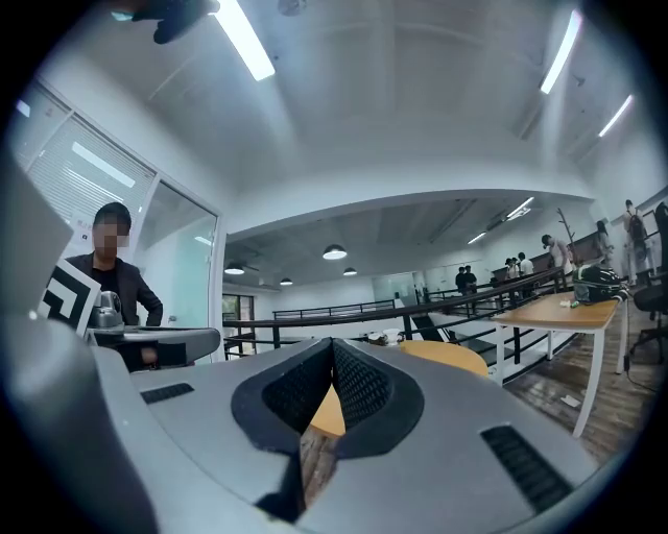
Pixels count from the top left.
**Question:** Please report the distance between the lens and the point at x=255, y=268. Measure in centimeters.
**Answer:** 466.8 cm

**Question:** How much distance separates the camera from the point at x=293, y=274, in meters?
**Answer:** 6.776 m

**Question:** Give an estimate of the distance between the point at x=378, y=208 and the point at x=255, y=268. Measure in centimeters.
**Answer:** 426.2 cm

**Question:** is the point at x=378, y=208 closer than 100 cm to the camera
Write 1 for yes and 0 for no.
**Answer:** 0

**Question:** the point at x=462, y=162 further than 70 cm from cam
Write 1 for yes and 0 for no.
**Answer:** 1

